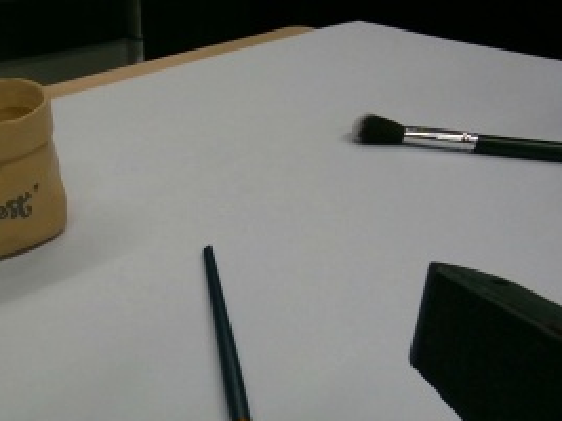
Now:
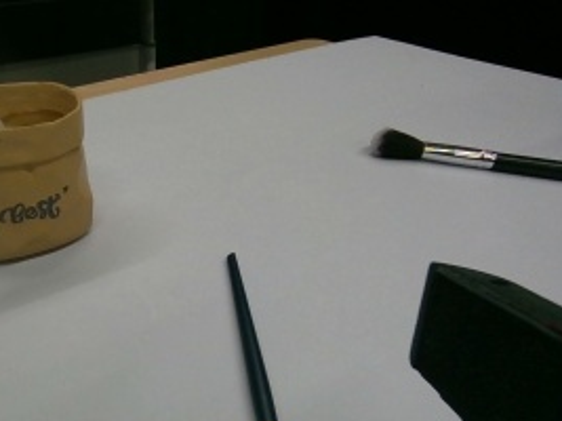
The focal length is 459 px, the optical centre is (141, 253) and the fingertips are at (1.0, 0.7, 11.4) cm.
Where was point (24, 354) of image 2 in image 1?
out of view
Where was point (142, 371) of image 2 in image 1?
[116, 370]
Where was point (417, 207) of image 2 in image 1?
[398, 193]
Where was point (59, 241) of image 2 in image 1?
[34, 240]
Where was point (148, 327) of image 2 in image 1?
[123, 325]
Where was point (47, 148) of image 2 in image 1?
[13, 146]
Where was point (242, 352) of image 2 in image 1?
[218, 348]
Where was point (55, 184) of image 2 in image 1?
[25, 182]
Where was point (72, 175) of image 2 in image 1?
[42, 173]
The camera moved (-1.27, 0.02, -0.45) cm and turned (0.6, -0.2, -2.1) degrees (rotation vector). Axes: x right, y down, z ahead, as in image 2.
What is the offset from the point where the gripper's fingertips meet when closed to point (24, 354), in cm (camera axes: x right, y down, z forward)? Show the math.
In image 1: out of view, so can't triangulate
Estimated depth: about 20.6 cm
Right of the camera = (x - centre x) * depth / focal length = (24 - 141) * 20.6 / 459 = -5.3 cm
Down from the camera = (y - centre y) * depth / focal length = (354 - 253) * 20.6 / 459 = 4.5 cm
Offset = (right, down, depth) - fingertips = (-5.3, 4.5, 20.6) - (1.0, 0.7, 11.4) = (-6.3, 3.8, 9.2) cm
Between the fingers? no
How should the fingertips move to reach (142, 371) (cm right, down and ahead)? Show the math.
In image 1: (116, 370)
Lens distortion: small
Without the rotation = (116, 370) rotated by (-0.6, 0.2, 2.1) degrees = (113, 374)
Disparity in x = 113 - 142 = -29 px
Pixels from centre = 113 - 141 = -28 px
Depth = (focal length * move right - pixels from centre * move ahead) / disparity = (459 * (-1.27) - (-28) * (-0.45)) / (-29) = (-582.93 - 12.6) / (-29) = -595.53 / (-29) = 20.5 cm
Right of the camera = (x - centre x) * depth / focal length = (142 - 141) * 20.5 / 459 = 0.0 cm
Down from the camera = (y - centre y) * depth / focal length = (371 - 253) * 20.5 / 459 = 5.3 cm
Offset = (right, down, depth) - fingertips = (0.0, 5.3, 20.5) - (1.0, 0.7, 11.4) = (-1.0, 4.6, 9.1) cm
Between the fingers? no
